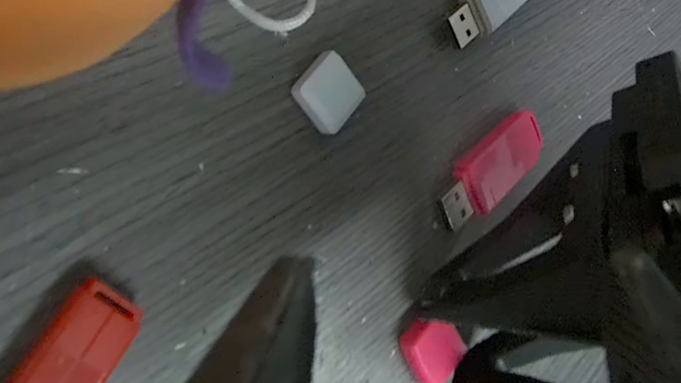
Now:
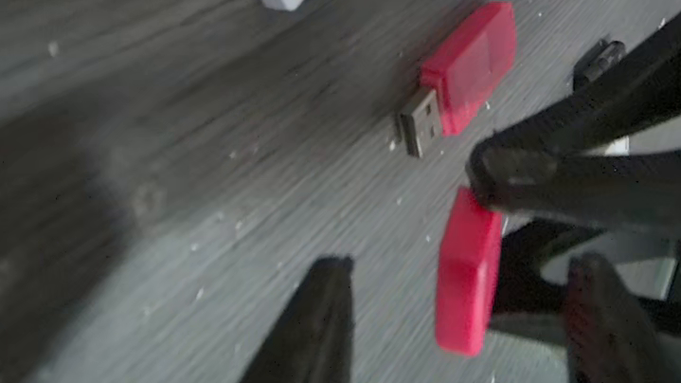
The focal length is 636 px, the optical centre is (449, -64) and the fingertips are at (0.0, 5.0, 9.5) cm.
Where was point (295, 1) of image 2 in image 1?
[335, 129]
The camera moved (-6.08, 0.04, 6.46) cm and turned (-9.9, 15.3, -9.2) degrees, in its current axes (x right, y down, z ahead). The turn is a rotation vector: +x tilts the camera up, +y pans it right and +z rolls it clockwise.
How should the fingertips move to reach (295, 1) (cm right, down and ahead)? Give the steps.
Same point in image 1: (335, 129)
Lens distortion: small
With the camera's turn undone = (335, 129) rotated by (9.9, -15.3, 9.2) degrees = (131, -10)
Parallax in x = 131 − 295 = -164 px
Pixels from centre = 131 − 449 = -318 px
Depth = (focal length × move right − pixels from centre × move ahead) ÷ parallax = (636 × (-6.08) − (-318) × 6.46) ÷ (-164) = (-3866.88 − (-2054.28)) ÷ (-164) = -1812.6 ÷ (-164) = 11.1 cm
Right of the camera = (x − centre x) × depth ÷ focal length = (295 − 449) × 11.1 ÷ 636 = -2.7 cm
Down from the camera = (y − centre y) × depth ÷ focal length = (1 − (-64)) × 11.1 ÷ 636 = 1.1 cm
Offset = (right, down, depth) − fingertips = (-2.7, 1.1, 11.1) − (0.0, 5.0, 9.5) = (-2.7, -3.9, 1.6) cm
If I closed now, would that point be between the fingertips? no
